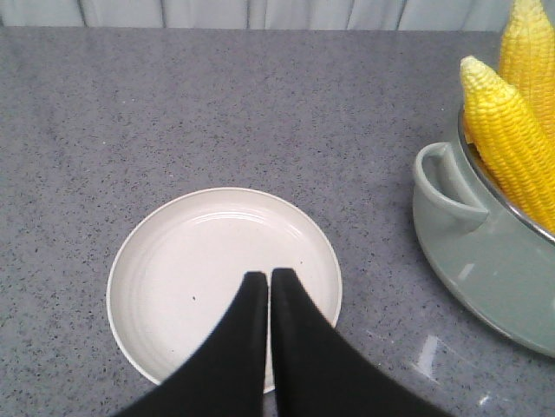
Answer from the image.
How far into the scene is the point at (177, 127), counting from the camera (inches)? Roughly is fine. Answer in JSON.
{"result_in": 21}

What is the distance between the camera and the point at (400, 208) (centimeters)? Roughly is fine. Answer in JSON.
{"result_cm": 47}

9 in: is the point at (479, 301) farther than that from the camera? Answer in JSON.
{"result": true}

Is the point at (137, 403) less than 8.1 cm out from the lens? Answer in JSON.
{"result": true}

